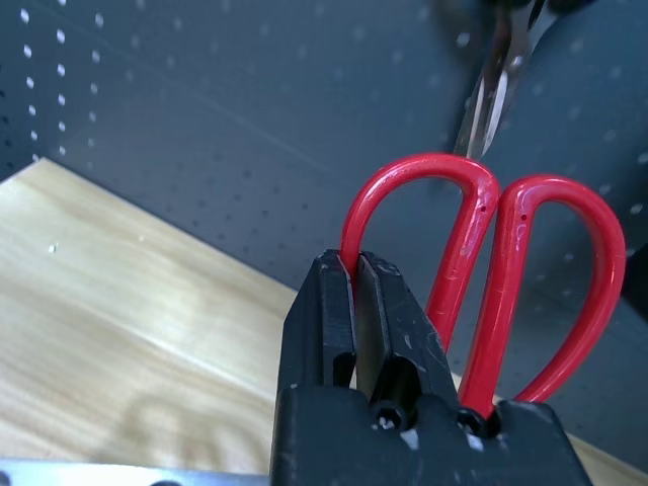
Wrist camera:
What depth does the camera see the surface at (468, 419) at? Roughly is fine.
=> Approximately 67 mm
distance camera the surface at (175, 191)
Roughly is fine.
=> Approximately 305 mm
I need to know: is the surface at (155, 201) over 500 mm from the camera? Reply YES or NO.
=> NO
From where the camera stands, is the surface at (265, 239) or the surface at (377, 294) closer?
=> The surface at (377, 294)
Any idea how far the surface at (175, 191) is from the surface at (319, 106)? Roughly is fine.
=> Approximately 135 mm
